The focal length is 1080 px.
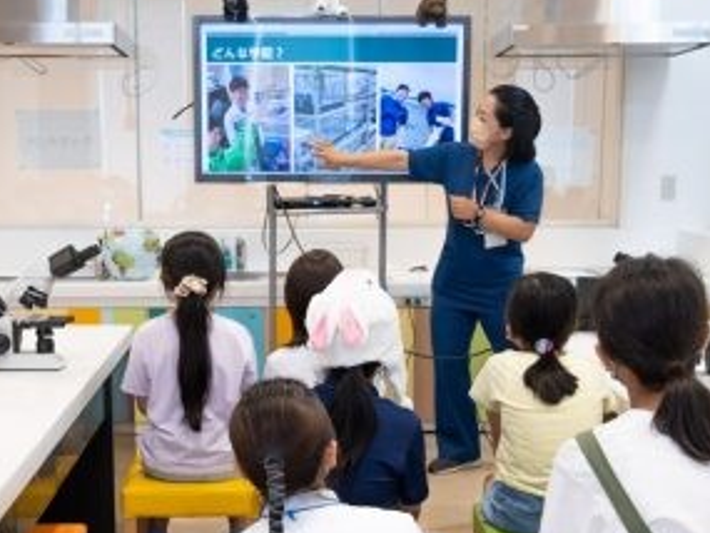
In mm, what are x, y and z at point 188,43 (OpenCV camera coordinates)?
(-820, -1087, 5316)

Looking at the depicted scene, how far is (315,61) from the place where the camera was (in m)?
4.37

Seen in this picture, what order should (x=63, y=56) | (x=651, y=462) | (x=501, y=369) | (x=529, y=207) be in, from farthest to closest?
1. (x=63, y=56)
2. (x=529, y=207)
3. (x=501, y=369)
4. (x=651, y=462)

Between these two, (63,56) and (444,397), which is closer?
(444,397)

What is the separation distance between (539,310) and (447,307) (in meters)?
1.66

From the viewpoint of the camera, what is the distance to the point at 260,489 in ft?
5.03

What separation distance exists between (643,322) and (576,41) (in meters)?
3.08

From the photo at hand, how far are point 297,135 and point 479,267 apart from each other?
896 millimetres

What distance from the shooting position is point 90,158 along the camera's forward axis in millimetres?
5360

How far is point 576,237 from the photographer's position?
545 cm

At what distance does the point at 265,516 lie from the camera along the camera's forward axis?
4.98ft

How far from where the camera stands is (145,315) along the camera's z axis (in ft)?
15.7

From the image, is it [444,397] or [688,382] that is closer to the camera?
[688,382]

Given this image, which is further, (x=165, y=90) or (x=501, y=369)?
(x=165, y=90)

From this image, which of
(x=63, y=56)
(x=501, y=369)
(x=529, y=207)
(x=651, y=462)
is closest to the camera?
(x=651, y=462)

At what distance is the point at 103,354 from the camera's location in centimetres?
305

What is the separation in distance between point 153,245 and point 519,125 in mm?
1896

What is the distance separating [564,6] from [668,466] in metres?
3.60

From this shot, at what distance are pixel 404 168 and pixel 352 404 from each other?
2.12 metres

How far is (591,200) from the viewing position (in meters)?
5.49

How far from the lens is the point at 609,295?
1.78 m

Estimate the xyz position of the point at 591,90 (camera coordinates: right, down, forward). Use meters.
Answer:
(1.15, -0.85, 5.41)

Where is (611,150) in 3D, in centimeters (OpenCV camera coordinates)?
(125, -56, 544)
